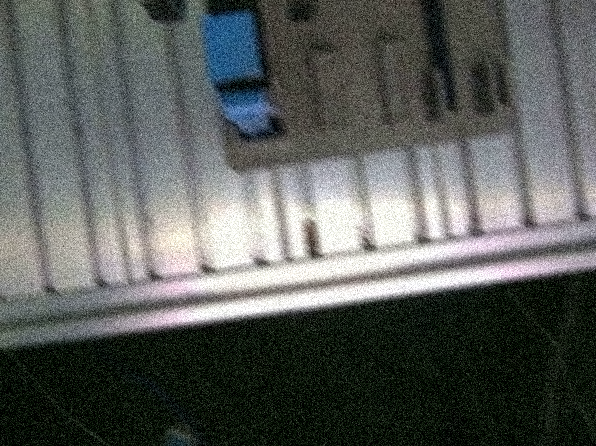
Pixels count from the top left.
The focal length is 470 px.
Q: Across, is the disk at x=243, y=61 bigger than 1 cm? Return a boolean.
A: true
